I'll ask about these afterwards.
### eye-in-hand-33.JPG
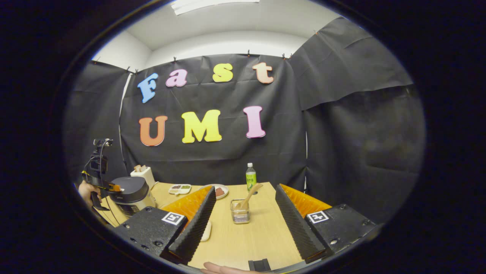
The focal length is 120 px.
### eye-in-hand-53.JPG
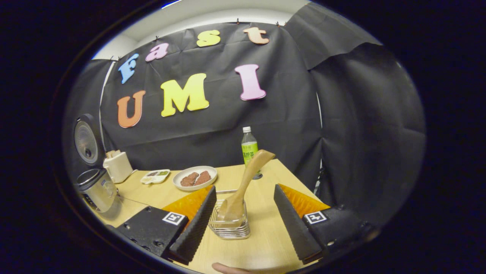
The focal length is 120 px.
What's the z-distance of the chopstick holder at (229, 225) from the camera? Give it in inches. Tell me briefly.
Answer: Roughly 5.9 in from the viewpoint.
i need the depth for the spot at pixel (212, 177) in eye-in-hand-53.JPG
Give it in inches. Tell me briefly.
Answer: Roughly 18.4 in from the viewpoint.
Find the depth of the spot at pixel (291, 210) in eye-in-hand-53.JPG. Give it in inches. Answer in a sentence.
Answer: I'd say 3.2 in.
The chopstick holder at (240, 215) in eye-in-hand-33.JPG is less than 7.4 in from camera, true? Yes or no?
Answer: No.
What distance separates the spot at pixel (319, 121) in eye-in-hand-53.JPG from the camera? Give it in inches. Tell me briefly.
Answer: Somewhere near 27.4 in.
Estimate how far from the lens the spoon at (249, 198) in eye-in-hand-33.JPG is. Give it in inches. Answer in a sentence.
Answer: It's roughly 17.0 in from the lens.
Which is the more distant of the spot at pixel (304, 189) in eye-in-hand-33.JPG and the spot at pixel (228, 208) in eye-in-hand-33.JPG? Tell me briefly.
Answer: The spot at pixel (304, 189) in eye-in-hand-33.JPG.
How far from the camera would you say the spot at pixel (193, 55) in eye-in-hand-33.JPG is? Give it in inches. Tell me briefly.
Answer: Approximately 35.9 in.
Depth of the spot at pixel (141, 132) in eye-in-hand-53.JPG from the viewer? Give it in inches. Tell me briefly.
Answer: 24.9 in or so.
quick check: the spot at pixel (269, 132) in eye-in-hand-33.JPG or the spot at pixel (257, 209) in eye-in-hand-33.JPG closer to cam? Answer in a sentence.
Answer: The spot at pixel (257, 209) in eye-in-hand-33.JPG is in front.
